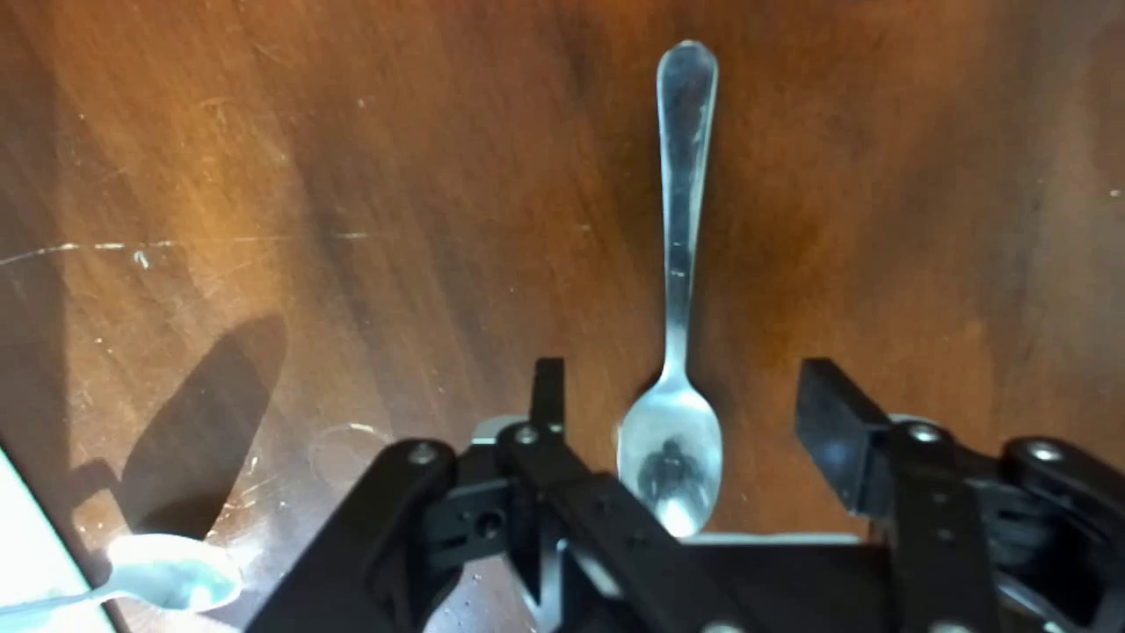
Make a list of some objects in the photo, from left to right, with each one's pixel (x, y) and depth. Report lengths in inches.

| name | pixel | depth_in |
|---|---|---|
| silver metal spoon | [164, 571] | 8.5 |
| silver metal spoon | [670, 454] | 7.1 |

